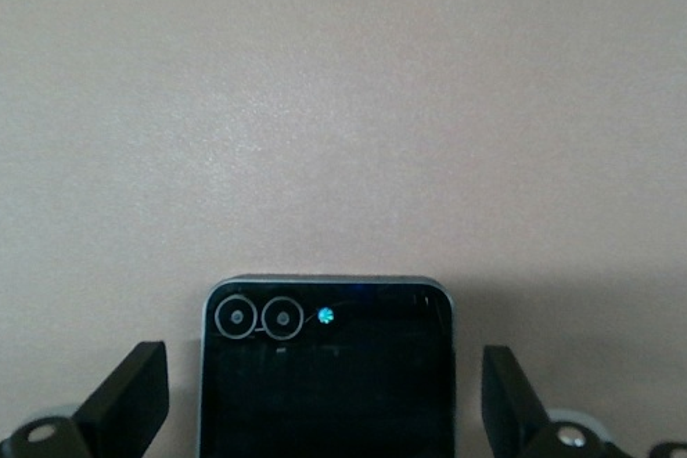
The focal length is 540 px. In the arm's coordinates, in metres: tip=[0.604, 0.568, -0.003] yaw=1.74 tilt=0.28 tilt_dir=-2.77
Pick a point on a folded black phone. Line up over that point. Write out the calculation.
Folded black phone: pixel (327, 385)
Where the gripper would land: (329, 358)
Offset right in the picture ≈ 0.000 m
Offset up in the picture ≈ -0.006 m
Picture right, in the arm's axes = (cos(yaw), sin(yaw)) = (cos(1.74), sin(1.74)) = (-0.168, 0.986)
Picture up, in the arm's axes = (-sin(yaw), cos(yaw)) = (-0.986, -0.168)
Move = offset right * picture right + offset up * picture up = 0.000 * (-0.168, 0.986) + (-0.006) * (-0.986, -0.168) = (0.006, 0.001) m
Goal = tip + move = (0.604, 0.568) + (0.006, 0.001) = (0.610, 0.569) m
Length of the move = sqrt(0.006^2 + 0.001^2) = 0.006 m
Lined up before moving (within 0.02 m)? 0.006 < 0.02, so yes
